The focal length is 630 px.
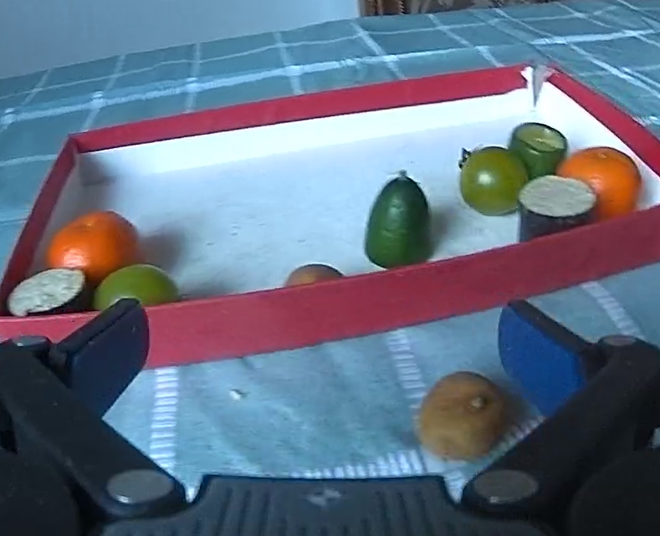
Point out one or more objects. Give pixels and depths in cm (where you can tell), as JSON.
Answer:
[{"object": "green round fruit", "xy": [135, 288]}, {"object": "dark green pointed fruit", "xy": [397, 222], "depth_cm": 26.7}, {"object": "brown kiwi", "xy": [462, 415], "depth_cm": 18.3}, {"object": "red box", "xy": [422, 293], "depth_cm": 23.4}, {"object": "green tomato", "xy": [495, 179], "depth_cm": 29.4}]

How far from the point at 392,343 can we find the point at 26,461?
0.19 metres

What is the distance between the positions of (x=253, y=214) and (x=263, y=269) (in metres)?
0.05

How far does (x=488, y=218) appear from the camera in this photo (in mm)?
306

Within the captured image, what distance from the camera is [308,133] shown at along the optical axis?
38.4 cm

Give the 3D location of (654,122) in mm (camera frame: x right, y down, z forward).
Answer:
(228, -93, 384)

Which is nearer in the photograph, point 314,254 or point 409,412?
point 409,412

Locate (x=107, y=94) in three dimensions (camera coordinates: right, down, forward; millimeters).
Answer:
(-204, -154, 527)

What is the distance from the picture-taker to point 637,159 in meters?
0.30

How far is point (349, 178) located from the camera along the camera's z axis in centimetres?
35.0

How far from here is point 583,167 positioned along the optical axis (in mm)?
273

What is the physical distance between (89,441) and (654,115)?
434 mm

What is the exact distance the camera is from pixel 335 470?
0.637 feet

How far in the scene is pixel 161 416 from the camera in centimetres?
21.8

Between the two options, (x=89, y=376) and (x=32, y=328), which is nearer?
(x=89, y=376)

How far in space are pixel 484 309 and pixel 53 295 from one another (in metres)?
0.17

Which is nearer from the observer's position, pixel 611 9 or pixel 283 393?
pixel 283 393

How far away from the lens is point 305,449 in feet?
0.67
